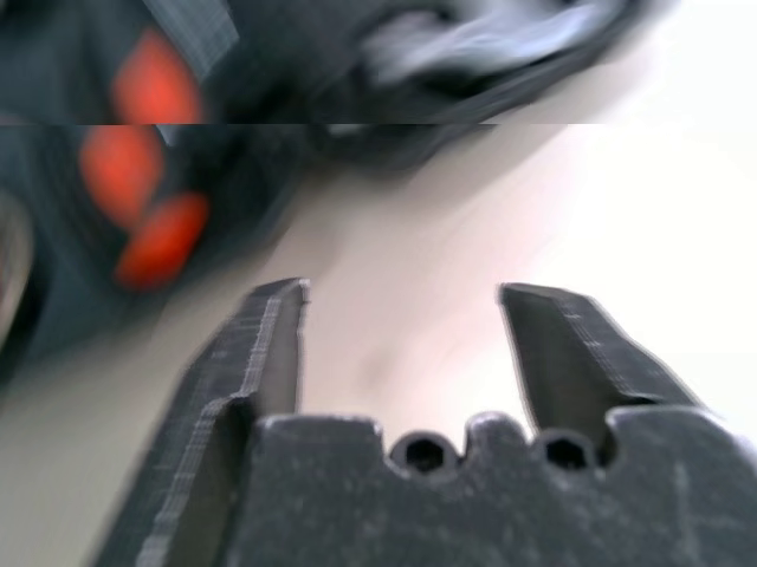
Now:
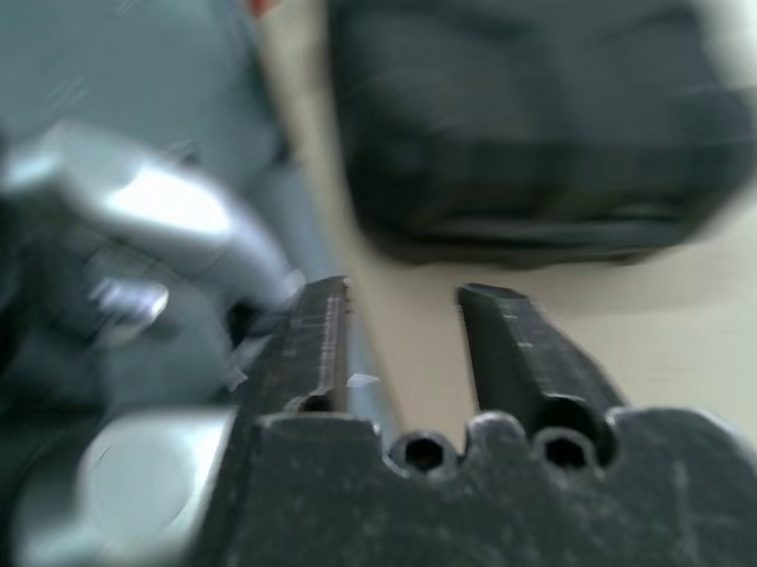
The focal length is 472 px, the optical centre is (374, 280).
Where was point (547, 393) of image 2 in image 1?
on the gripper
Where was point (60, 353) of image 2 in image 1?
out of view
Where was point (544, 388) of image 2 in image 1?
on the gripper
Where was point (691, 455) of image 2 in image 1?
on the gripper
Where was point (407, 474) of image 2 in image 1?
on the gripper
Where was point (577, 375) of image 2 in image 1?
on the gripper
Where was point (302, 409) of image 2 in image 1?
on the gripper
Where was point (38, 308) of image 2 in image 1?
out of view
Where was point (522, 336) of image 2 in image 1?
on the gripper
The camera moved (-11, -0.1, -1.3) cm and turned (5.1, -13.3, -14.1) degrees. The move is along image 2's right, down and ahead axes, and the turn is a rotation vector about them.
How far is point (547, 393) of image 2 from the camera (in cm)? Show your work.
Same point in image 1: it moves with the camera, so can't triangulate
Depth by eye ~ 6.8 cm
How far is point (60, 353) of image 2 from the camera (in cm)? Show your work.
Same point in image 1: out of view, so can't triangulate
Depth by eye ~ 28.5 cm
